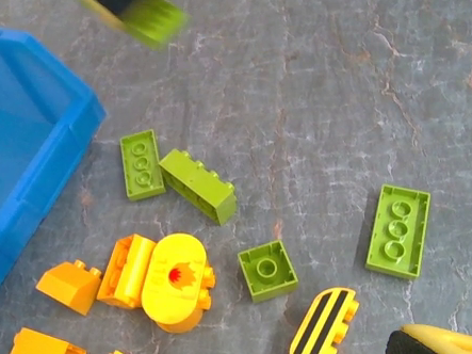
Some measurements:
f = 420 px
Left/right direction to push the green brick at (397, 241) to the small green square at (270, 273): left.
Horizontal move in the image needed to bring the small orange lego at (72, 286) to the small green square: right.
